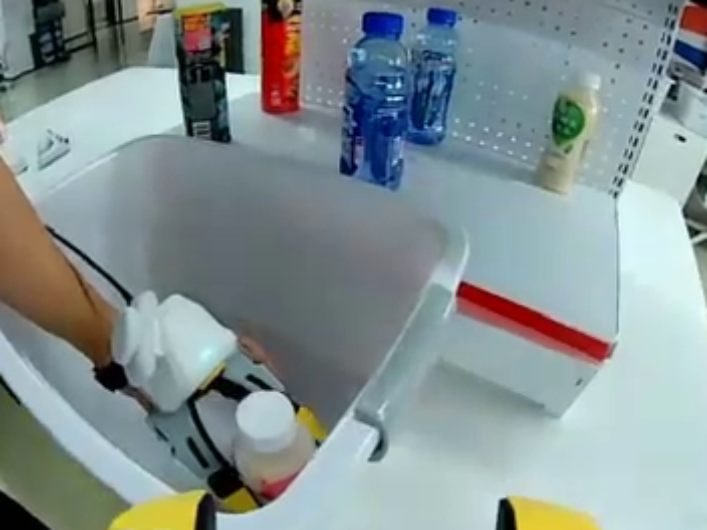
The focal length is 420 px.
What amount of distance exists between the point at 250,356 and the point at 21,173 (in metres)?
1.069

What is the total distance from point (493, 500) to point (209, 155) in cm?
47.9

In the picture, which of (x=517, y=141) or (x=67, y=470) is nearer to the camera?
(x=517, y=141)

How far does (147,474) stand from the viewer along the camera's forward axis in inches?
6.55

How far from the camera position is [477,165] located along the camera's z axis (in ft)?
1.896

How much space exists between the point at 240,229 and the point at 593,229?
43.1 centimetres

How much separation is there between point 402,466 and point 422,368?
22.6cm

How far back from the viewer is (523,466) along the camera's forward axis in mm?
402

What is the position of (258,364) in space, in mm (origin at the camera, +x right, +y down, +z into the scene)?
(-81, 84, 346)

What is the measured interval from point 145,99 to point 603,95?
1.389 meters

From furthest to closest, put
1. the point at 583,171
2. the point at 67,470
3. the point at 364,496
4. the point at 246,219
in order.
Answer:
1. the point at 67,470
2. the point at 583,171
3. the point at 246,219
4. the point at 364,496

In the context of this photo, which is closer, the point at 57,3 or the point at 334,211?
the point at 334,211

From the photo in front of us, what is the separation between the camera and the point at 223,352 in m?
0.267

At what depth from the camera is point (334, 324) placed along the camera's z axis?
0.463 m

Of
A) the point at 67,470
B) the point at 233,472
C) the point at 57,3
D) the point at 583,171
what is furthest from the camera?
the point at 57,3

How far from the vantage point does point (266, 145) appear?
0.587 meters

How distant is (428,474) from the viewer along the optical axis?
39.8 centimetres

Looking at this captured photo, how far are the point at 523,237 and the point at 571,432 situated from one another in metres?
0.243

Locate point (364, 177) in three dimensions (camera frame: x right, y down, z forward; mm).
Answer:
(12, -94, 450)

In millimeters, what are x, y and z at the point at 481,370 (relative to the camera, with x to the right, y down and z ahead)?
(148, 121, 465)

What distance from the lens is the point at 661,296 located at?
0.636 m

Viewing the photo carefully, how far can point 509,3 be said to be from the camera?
506 millimetres

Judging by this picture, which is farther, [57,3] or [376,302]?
[57,3]
